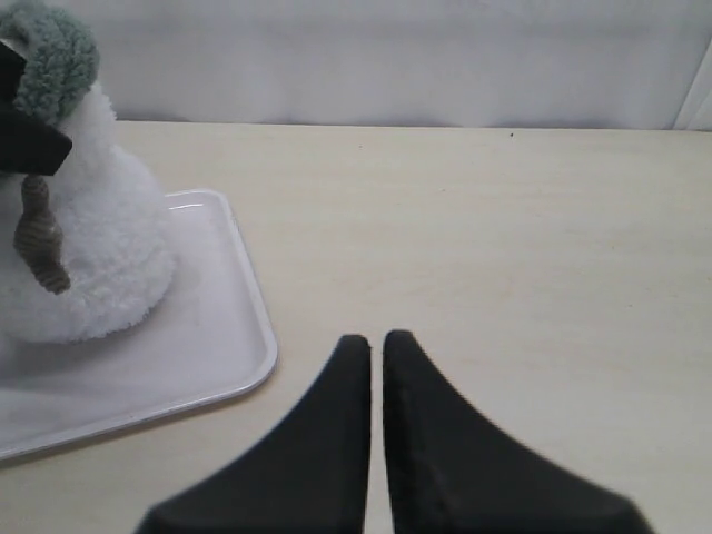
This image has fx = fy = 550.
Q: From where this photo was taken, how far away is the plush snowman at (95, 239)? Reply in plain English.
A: Looks like 328 millimetres.
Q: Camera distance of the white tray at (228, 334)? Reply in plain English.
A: 386 millimetres from the camera.
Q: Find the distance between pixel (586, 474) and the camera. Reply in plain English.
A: Roughly 300 millimetres.
